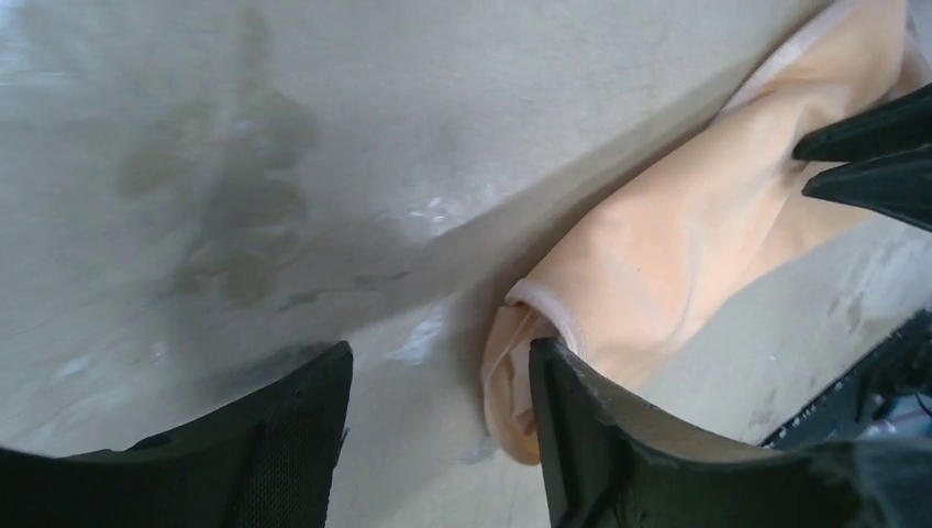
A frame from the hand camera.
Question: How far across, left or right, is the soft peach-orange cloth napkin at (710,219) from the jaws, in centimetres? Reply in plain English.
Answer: 10.5 cm right.

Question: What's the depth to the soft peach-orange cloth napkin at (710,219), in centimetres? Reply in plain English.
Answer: The soft peach-orange cloth napkin at (710,219) sits about 19.3 cm away.

